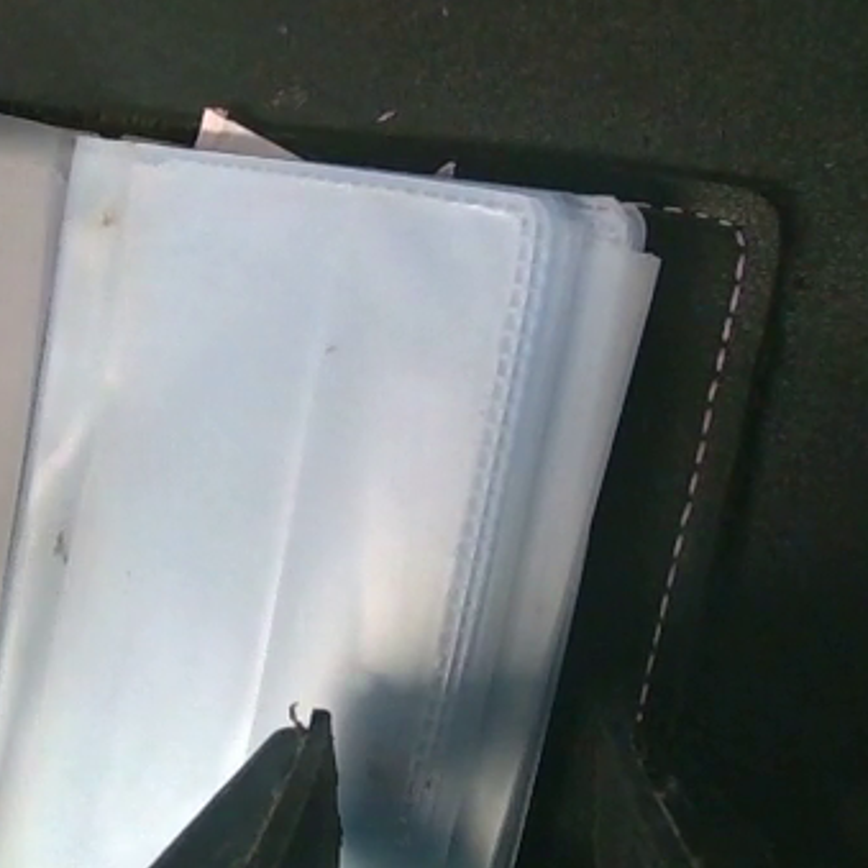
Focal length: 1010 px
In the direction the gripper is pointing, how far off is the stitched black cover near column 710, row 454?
0.014 meters ahead.

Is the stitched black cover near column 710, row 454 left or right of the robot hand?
Confirmed: right.

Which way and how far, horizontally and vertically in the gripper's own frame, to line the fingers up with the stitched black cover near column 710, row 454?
The gripper should go 0.023 meters to the right and 0.028 meters up.

